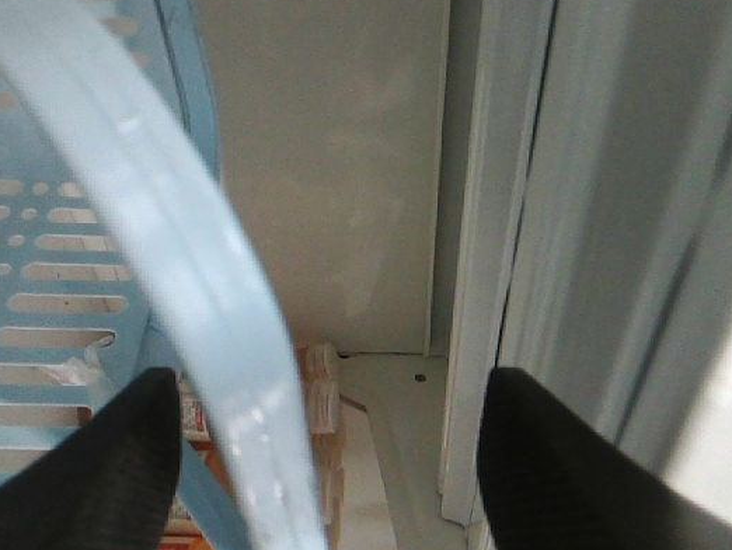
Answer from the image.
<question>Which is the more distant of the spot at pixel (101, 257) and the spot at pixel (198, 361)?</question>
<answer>The spot at pixel (101, 257) is the more distant one.</answer>
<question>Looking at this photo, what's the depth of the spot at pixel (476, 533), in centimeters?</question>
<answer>About 46.4 cm from the camera.</answer>
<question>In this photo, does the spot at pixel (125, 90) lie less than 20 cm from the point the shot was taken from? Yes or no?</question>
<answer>yes</answer>
